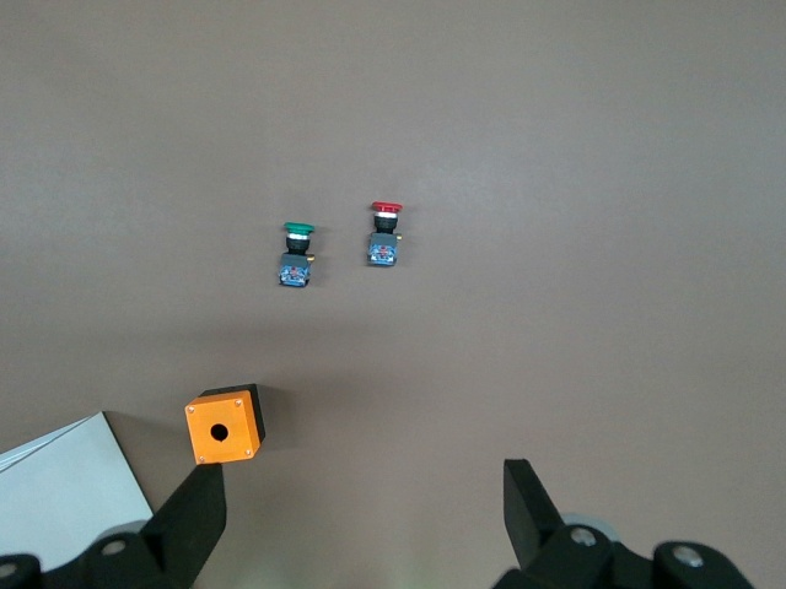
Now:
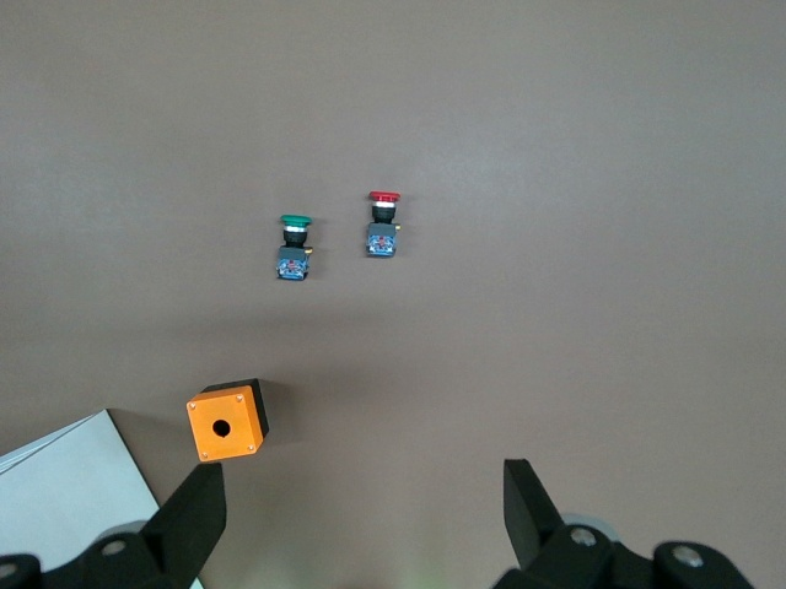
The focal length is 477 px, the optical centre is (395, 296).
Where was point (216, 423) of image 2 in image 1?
[214, 427]
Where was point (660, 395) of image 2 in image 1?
[650, 408]
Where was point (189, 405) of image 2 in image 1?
[188, 408]
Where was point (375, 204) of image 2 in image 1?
[377, 214]
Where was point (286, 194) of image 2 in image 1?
[290, 202]
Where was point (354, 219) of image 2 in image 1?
[356, 228]
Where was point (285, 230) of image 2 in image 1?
[288, 237]
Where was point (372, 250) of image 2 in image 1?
[373, 259]
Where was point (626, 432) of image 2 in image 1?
[618, 443]
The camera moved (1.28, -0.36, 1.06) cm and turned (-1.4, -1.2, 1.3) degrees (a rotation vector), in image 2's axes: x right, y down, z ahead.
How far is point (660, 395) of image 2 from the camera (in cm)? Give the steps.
Match in image 1: (650, 408)
Lens distortion: small
Without the rotation = (650, 408) rotated by (1.4, 1.2, -1.3) degrees = (664, 391)
Parallax in x = 664 − 660 = 4 px, too small to triangulate
Depth ≈ 63.4 cm
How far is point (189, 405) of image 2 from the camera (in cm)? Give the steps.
Match in image 1: (188, 408)
Lens distortion: small
Without the rotation = (188, 408) rotated by (1.4, 1.2, -1.3) degrees = (203, 399)
Parallax in x = 203 − 189 = 14 px
Pixels from centre = 203 − 395 = -192 px
Depth = (focal length × move right − pixels from centre × move ahead) / parallax = (477 × 1.28 − (-192) × 1.06) / 14 = (610.56 − (-203.52)) / 14 = 814.08 / 14 = 58.1 cm
